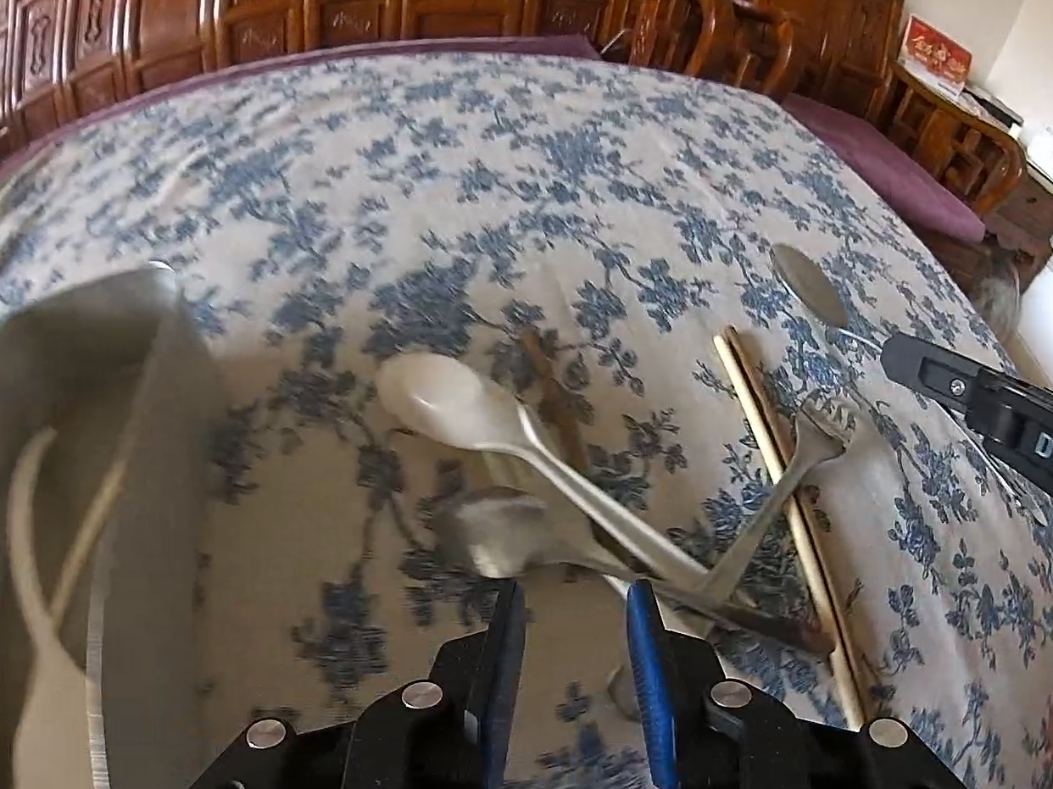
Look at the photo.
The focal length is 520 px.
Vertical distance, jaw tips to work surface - 2.9 cm
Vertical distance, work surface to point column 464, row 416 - 2.4 cm
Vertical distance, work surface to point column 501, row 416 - 2.4 cm
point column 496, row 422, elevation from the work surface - 2.4 cm
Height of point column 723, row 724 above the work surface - 8.1 cm
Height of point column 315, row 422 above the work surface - 0.0 cm
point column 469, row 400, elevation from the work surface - 2.5 cm
